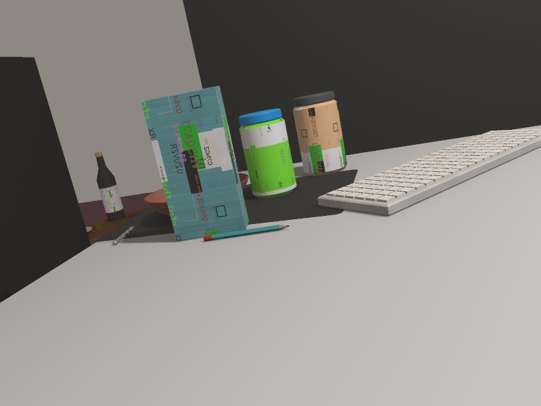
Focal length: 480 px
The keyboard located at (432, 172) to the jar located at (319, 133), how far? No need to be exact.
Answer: 10 in
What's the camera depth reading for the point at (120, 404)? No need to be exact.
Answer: 12 in
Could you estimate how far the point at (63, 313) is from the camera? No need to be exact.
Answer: 19 in
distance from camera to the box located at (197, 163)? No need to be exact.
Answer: 24 in
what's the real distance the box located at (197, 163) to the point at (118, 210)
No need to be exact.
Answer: 62 in
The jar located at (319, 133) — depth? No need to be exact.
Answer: 34 in
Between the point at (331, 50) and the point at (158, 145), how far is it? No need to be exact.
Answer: 27 in
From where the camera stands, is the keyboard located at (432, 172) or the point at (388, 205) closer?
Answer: the point at (388, 205)
